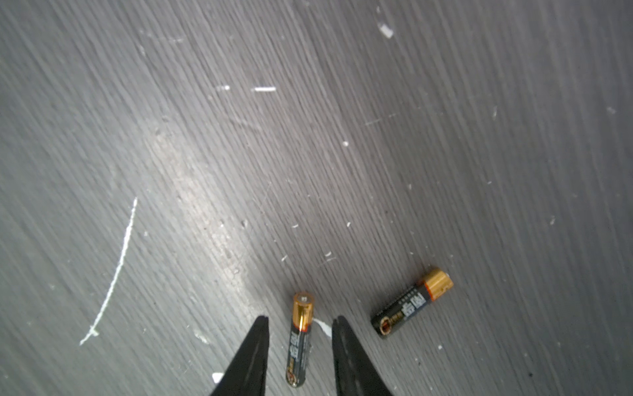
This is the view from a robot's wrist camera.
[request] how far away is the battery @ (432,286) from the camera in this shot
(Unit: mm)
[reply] About 106 mm.
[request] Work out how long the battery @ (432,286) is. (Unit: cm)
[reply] About 4.3 cm.
